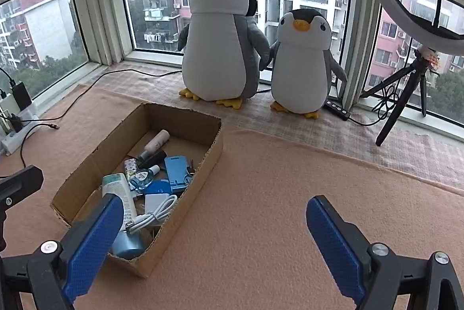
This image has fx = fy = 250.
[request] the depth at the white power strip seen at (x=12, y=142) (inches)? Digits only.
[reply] 17.7
